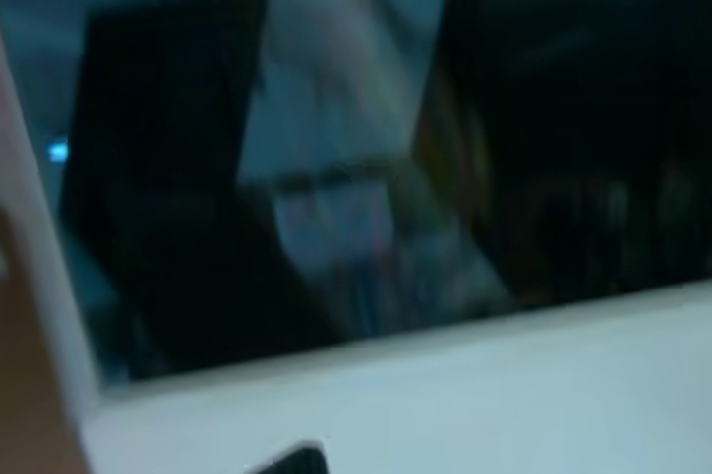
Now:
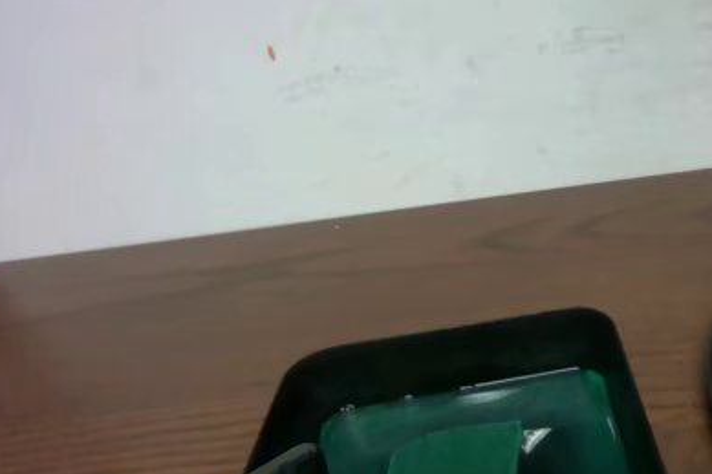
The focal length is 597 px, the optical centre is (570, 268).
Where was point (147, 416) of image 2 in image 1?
out of view
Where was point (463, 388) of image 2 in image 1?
out of view
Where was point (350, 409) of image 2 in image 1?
out of view
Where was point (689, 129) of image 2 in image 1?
out of view
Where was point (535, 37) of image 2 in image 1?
out of view
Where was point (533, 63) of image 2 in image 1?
out of view
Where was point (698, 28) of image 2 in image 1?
out of view
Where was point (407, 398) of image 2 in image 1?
out of view
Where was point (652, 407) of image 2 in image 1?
out of view
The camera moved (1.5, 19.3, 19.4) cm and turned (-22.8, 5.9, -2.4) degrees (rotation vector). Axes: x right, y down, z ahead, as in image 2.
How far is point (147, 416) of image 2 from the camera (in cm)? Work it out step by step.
In image 1: out of view, so can't triangulate
Estimated depth: about 37.5 cm
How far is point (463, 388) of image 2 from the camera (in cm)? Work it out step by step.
In image 1: out of view, so can't triangulate
Estimated depth: about 36.5 cm
